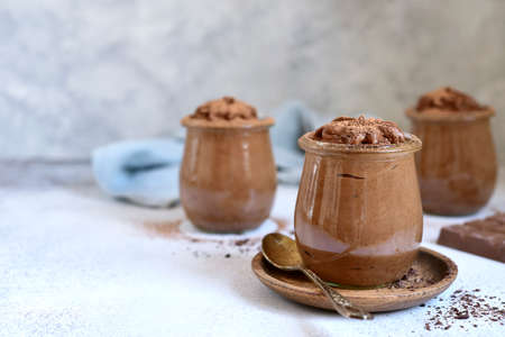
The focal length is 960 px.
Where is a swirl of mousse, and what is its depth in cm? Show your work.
Location: (360, 131)
Endpoints: (315, 130), (404, 135)
Size in the image = sqrt((404 - 315)^2 + (135 - 130)^2) = 89 px
Actual size: about 5.2 cm
Depth = focal length * actual size / size in the image = 960 * 5.2 / 89 = 56.1 cm
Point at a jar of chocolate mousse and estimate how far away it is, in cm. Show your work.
Location: (358, 202)
Endpoints: (358, 285), (360, 117)
Size in the image = sqrt((360 - 358)^2 + (285 - 117)^2) = 168 px
Actual size: about 9.8 cm
Depth = focal length * actual size / size in the image = 960 * 9.8 / 168 = 56.0 cm
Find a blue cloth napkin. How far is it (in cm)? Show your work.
Location: (164, 161)
Endpoints: (97, 179), (314, 127)
Size in the image = sqrt((314 - 97)^2 + (179 - 127)^2) = 223 px
Actual size: about 20.1 cm
Depth = focal length * actual size / size in the image = 960 * 20.1 / 223 = 86.5 cm
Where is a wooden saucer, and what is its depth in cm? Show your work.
Location: (368, 295)
Endpoints: (265, 284), (453, 280)
Size in the image = sqrt((453 - 265)^2 + (284 - 280)^2) = 188 px
Actual size: about 10.9 cm
Depth = focal length * actual size / size in the image = 960 * 10.9 / 188 = 55.7 cm
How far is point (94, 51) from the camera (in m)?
1.014
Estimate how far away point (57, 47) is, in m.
1.009
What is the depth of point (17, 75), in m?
1.011
